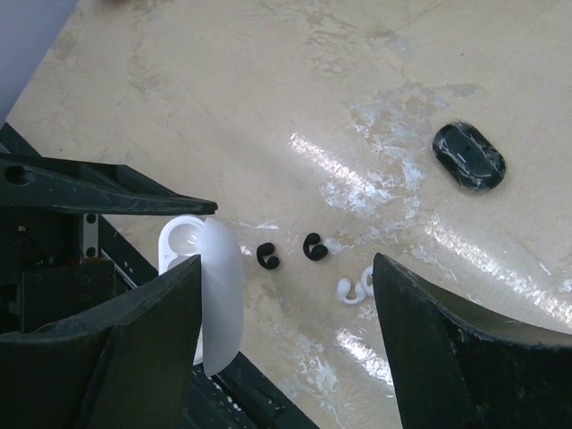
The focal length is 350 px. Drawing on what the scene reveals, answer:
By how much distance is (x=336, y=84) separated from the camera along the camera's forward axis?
0.37 meters

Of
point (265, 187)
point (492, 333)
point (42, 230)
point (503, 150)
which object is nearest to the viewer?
point (492, 333)

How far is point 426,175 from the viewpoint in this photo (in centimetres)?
32.0

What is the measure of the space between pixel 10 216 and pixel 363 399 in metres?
0.29

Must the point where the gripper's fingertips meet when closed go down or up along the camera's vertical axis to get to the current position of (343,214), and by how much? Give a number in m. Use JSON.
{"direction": "up", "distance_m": 0.024}

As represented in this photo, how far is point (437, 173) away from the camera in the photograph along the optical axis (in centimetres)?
31.8

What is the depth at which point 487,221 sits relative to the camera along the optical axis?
0.976 ft

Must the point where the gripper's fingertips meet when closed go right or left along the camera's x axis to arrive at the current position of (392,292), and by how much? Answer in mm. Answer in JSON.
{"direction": "right", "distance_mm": 35}

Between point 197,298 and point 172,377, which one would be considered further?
point 197,298

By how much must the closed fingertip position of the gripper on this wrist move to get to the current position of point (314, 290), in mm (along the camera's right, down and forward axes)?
(22, 49, 189)

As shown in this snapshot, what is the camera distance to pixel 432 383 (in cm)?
8.5

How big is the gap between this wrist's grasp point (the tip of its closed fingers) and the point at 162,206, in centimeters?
6.3

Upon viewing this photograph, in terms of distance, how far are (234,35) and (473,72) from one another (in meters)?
0.27

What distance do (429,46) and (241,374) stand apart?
371mm

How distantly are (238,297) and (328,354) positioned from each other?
0.21 meters

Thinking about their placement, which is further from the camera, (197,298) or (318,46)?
(318,46)

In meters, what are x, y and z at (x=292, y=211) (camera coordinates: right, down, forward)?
(0.000, -0.009, 0.359)

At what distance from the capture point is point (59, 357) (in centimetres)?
5.4

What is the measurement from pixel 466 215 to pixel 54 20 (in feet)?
2.16

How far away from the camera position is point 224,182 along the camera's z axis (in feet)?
1.28

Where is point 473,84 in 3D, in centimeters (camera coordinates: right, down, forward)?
(16.5, -12.4, 32.0)

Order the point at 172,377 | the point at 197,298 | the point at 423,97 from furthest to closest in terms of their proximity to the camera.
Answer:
the point at 423,97
the point at 197,298
the point at 172,377

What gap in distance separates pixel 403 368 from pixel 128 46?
1.775ft

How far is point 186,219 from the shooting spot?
15.3 centimetres

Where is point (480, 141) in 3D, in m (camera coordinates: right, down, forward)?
(0.154, -0.065, 0.287)

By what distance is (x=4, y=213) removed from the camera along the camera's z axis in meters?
0.16

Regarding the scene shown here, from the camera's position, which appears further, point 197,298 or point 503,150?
point 503,150
